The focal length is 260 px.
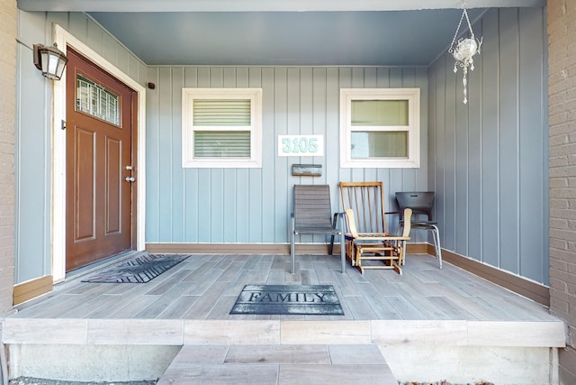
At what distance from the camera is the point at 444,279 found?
7.41 ft

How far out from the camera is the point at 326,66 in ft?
10.8

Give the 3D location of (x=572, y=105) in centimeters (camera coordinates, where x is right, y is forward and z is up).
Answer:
(161, 147, 49)

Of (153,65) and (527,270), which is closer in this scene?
(527,270)

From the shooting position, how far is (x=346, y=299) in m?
1.82

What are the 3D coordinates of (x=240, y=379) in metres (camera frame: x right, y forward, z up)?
(-0.21, 1.16, -0.83)

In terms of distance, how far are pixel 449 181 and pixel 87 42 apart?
3830 mm

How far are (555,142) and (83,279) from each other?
3596mm

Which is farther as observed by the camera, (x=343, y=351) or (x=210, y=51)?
(x=210, y=51)

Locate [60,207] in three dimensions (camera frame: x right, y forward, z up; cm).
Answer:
(-181, 208, -12)

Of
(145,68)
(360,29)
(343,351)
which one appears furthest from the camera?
(145,68)

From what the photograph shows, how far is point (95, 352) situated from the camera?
1.62 metres

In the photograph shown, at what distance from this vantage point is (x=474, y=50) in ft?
6.06

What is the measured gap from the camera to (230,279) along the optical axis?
2256 millimetres

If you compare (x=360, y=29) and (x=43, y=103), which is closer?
(x=43, y=103)

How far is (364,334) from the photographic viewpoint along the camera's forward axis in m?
1.48

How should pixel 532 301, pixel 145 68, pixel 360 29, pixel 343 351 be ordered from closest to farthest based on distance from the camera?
1. pixel 343 351
2. pixel 532 301
3. pixel 360 29
4. pixel 145 68

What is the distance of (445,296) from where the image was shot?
1.88m

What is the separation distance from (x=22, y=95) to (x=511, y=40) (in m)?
3.59

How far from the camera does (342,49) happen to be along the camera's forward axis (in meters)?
2.88

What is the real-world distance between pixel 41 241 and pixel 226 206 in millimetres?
1736

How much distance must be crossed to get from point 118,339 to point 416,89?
12.5 ft

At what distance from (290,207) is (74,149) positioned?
7.38 feet
